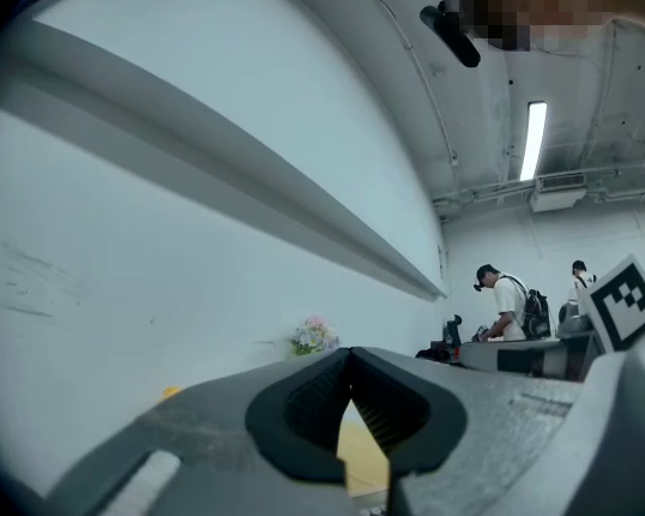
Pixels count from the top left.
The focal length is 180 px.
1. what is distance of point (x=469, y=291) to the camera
Somewhere near 249.3 cm.
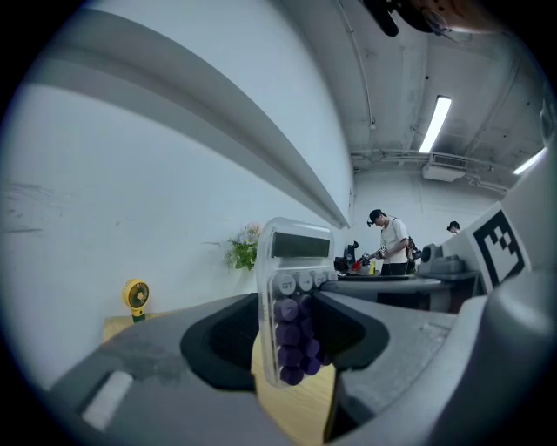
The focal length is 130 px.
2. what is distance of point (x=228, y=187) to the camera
Somewhere near 48.2 cm.
